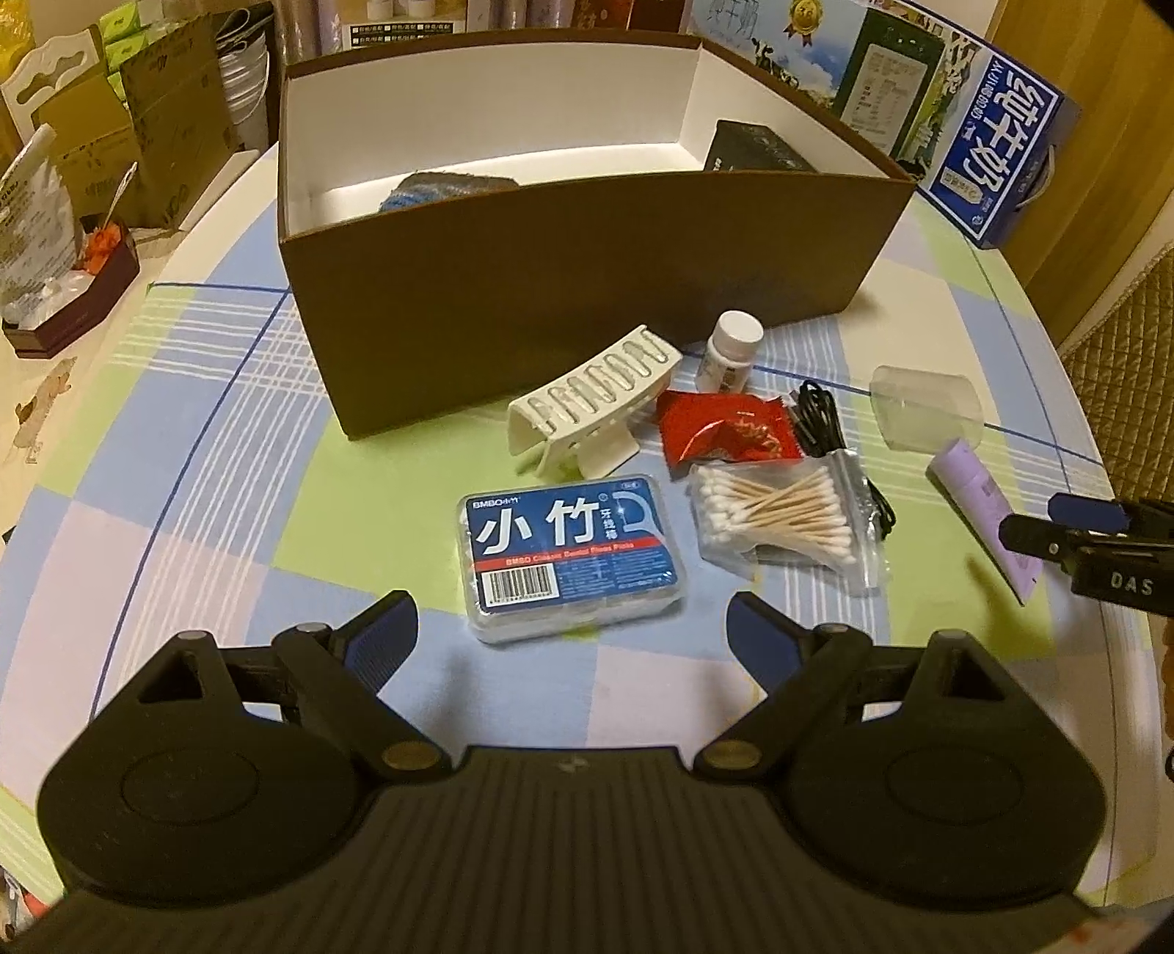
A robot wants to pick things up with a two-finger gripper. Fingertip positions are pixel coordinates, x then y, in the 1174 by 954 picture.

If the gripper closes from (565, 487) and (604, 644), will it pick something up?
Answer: No

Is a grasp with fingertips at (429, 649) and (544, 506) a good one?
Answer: No

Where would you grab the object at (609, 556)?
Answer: [[483, 490], [497, 670]]

